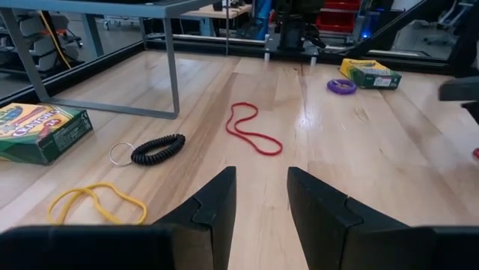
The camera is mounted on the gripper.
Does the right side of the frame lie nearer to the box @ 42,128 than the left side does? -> no
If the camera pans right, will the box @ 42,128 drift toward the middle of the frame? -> no
